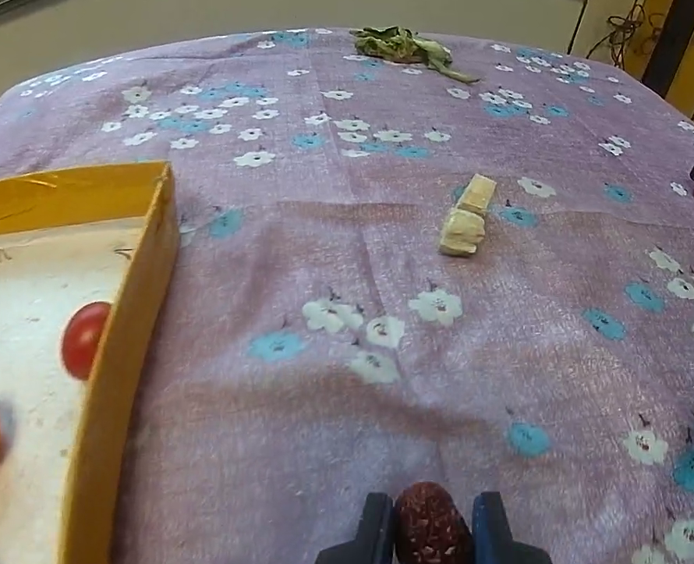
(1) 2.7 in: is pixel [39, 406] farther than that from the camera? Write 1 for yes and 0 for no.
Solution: 1
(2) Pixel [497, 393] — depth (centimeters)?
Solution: about 18.2 cm
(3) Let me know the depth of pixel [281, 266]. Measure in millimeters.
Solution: about 228 mm
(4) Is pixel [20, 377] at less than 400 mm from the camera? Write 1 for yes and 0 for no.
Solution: 1
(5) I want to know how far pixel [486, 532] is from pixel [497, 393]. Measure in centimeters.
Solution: about 10.0 cm
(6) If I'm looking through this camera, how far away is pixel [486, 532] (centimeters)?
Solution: about 8.7 cm
